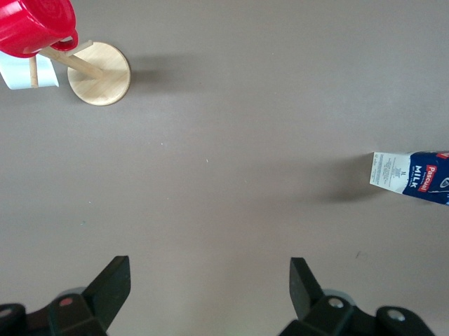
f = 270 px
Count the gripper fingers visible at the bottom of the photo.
Two fingers
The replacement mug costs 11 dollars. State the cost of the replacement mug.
The replacement mug costs 11 dollars.
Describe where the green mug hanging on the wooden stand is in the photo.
The mug on the wooden stand is red, not green, and it is in the top left corner.
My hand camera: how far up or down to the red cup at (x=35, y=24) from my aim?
19.9cm up
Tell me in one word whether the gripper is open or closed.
Open
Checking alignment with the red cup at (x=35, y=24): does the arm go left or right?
Left
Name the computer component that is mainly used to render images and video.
The graphics card (GPU)
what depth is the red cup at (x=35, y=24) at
27.0cm
